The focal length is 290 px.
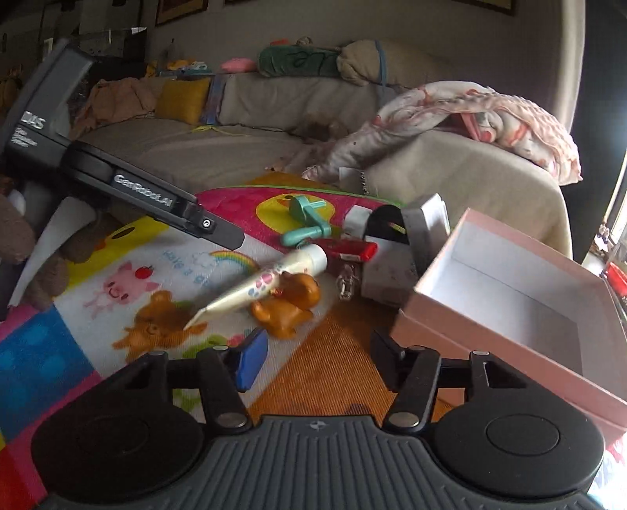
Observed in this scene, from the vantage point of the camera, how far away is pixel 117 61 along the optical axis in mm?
1534

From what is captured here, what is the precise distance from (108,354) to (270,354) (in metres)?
0.118

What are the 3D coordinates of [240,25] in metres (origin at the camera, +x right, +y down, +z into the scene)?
(-0.444, -1.371, 1.218)

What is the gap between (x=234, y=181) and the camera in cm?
66.4

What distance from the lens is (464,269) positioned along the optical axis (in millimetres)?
302

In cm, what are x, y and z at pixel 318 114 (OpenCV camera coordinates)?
(0.3, -56.3, 99.9)

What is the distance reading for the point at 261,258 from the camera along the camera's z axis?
0.273 metres

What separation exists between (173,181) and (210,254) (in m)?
0.591

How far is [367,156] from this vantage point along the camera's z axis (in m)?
0.495

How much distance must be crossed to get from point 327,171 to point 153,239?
1.154 ft

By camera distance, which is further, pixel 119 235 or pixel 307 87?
pixel 307 87

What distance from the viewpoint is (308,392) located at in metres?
0.167

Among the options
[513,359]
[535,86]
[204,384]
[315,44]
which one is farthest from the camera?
[315,44]

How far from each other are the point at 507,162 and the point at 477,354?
383 millimetres

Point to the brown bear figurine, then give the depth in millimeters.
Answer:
[288, 304], 196 millimeters

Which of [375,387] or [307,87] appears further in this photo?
[307,87]

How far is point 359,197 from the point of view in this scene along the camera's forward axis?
16.95 inches

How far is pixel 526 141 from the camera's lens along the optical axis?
0.353 m
